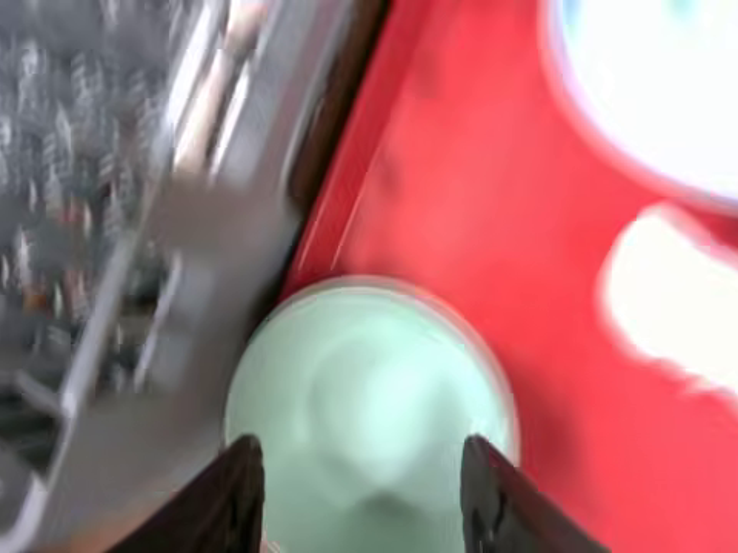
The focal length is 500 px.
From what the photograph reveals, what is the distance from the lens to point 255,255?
23.7cm

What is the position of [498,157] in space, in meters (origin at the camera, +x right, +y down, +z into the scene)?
(0.061, -0.056, 0.236)

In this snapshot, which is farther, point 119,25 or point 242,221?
point 119,25

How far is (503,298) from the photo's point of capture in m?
0.228

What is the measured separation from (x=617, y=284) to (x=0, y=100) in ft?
1.302

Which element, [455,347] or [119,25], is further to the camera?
[119,25]

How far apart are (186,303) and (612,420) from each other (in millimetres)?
186

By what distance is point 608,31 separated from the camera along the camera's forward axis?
219 millimetres

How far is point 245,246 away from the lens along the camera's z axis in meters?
0.229

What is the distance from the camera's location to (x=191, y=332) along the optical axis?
22.0 centimetres

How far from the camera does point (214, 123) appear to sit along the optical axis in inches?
7.65

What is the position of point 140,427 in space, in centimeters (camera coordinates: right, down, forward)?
(-9.9, 6.6, 21.5)

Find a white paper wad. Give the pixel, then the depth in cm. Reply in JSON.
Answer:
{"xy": [706, 315], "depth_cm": 17.3}

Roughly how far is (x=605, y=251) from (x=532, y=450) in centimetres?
9.2

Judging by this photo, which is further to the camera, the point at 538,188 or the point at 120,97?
the point at 120,97

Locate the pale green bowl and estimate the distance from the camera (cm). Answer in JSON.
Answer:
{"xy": [366, 392], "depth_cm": 24.2}

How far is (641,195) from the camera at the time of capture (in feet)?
0.702

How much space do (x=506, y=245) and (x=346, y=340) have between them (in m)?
0.089

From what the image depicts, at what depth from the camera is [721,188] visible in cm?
19.3
